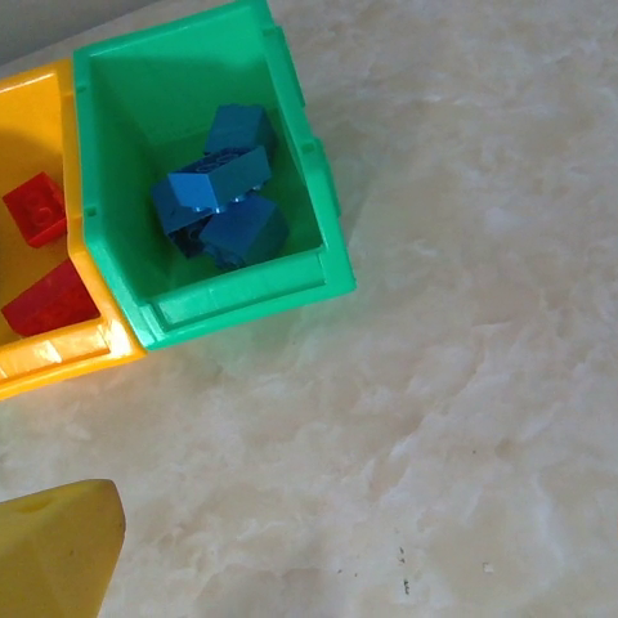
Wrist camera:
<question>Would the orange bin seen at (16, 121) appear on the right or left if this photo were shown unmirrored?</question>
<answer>Left.</answer>
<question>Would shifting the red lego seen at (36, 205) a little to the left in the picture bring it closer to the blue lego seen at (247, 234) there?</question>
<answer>No.</answer>
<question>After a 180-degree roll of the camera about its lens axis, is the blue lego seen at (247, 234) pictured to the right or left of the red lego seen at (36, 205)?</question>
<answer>Left.</answer>
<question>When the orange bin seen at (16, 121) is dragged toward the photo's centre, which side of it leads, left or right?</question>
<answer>Right.</answer>
